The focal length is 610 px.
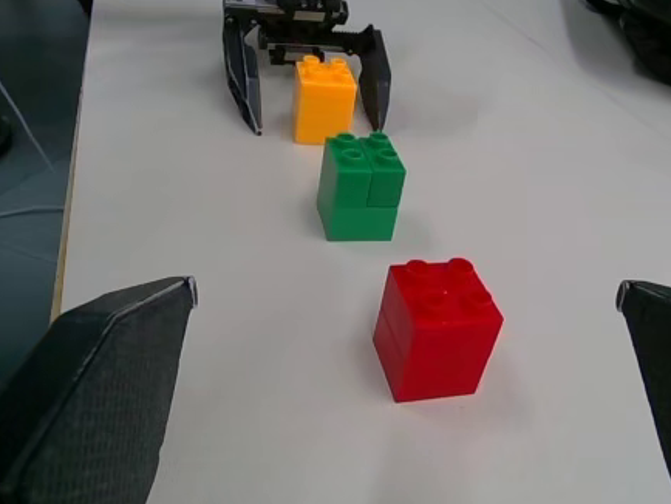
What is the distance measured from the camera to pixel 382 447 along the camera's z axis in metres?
0.20

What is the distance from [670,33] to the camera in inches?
20.02

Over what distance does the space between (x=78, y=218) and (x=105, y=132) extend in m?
0.08

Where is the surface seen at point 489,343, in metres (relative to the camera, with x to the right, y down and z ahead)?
(0.052, 0.031, 0.202)

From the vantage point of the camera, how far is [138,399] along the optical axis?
7.9cm

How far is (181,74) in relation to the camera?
0.40m

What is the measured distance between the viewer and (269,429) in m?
0.20

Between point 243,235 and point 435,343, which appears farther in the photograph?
point 243,235

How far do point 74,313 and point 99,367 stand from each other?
0.01m

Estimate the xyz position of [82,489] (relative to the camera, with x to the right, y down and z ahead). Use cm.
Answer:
(-2.6, 2.5, 6.4)

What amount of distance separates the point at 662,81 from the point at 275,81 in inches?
14.44

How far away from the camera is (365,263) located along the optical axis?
10.71 inches

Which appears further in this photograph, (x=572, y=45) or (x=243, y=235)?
(x=572, y=45)

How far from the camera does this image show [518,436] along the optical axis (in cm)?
20.4

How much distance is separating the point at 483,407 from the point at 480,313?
3.9 centimetres

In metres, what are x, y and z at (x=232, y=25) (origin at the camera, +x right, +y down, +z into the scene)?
(-0.061, -0.134, 0.366)

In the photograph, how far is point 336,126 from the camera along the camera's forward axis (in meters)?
0.34

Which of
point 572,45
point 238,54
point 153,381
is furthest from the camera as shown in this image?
point 572,45

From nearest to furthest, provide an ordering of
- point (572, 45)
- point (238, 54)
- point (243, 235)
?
1. point (243, 235)
2. point (238, 54)
3. point (572, 45)

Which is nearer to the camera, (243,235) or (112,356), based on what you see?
(112,356)

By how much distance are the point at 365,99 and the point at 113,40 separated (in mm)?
182

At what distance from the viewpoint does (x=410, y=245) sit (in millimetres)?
287

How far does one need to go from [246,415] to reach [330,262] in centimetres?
9.0
